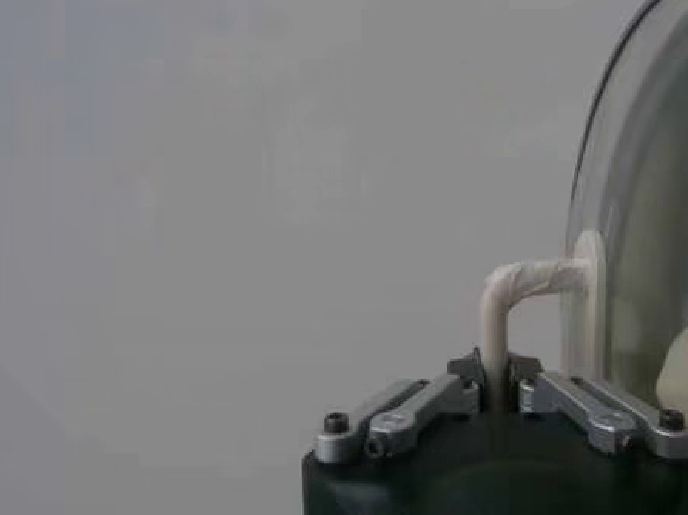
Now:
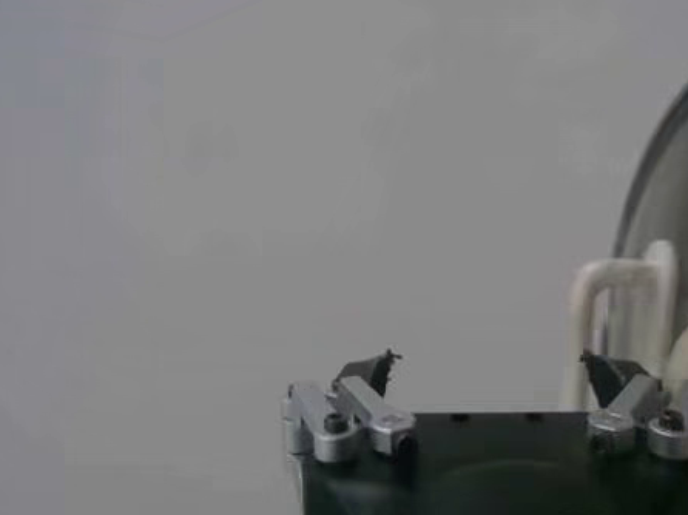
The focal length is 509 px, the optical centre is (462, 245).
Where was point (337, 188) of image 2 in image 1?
[294, 175]
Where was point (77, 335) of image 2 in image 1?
[19, 349]
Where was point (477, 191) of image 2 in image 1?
[450, 171]
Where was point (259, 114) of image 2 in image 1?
[205, 96]
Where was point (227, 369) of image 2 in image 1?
[185, 378]
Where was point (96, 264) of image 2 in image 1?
[34, 271]
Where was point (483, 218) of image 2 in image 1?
[458, 200]
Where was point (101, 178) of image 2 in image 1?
[32, 175]
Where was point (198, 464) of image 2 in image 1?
[160, 482]
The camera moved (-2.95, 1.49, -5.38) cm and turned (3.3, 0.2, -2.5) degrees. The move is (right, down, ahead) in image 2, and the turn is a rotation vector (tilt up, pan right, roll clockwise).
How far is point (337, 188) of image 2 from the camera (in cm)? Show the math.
In image 1: (294, 175)
Lens distortion: small
With the camera's turn undone = (294, 175) rotated by (-3.3, -0.2, 2.5) degrees = (296, 197)
Shift in x = 296 - 337 = -41 px
Pixels from centre = 296 - 462 = -166 px
Depth = (focal length · move right - pixels from centre · move ahead) / shift = (509 · (-2.95) - (-166) · (-5.38)) / (-41) = (-1501.55 - 893.08) / (-41) = -2394.63 / (-41) = 58.4 cm
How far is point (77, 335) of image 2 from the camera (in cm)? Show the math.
In image 1: (19, 349)
Lens distortion: small
With the camera's turn undone = (19, 349) rotated by (-3.3, -0.2, 2.5) degrees = (5, 360)
Shift in x = 5 - 77 = -72 px
Pixels from centre = 5 - 462 = -457 px
Depth = (focal length · move right - pixels from centre · move ahead) / shift = (509 · (-2.95) - (-457) · (-5.38)) / (-72) = (-1501.55 - 2458.66) / (-72) = -3960.21 / (-72) = 55.0 cm
